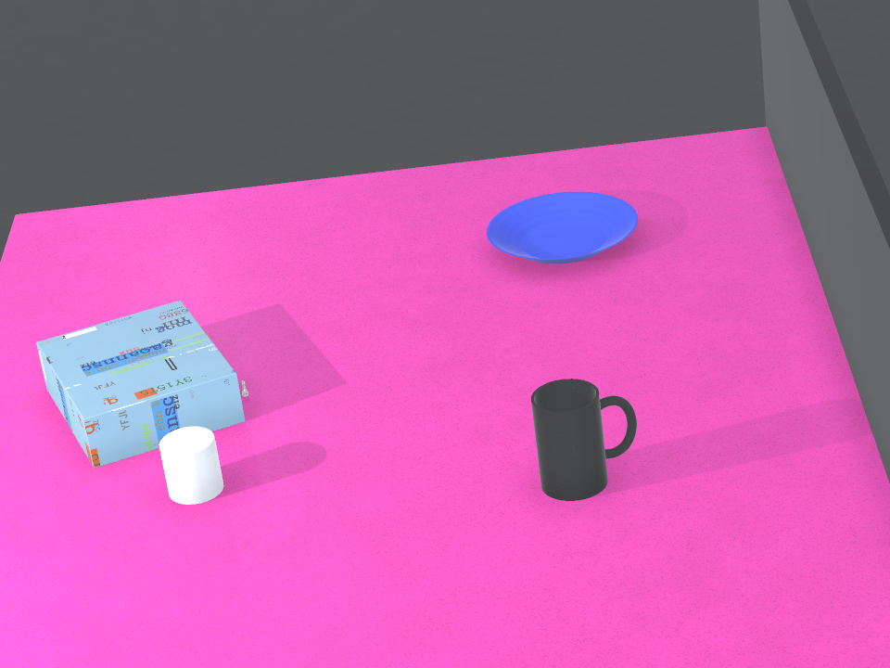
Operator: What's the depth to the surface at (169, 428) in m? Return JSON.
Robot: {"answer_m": 2.61}
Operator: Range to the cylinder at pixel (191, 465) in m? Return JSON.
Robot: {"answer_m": 2.48}
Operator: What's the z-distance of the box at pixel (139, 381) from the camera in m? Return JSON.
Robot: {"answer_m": 2.62}
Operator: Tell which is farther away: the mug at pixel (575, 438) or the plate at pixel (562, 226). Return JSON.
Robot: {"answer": "plate"}
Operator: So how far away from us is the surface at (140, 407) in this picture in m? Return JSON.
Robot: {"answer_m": 2.58}
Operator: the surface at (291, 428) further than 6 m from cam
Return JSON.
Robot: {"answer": false}
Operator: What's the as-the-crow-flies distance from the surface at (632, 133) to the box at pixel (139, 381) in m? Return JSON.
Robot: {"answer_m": 2.83}
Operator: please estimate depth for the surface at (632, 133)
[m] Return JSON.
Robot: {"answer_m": 5.31}
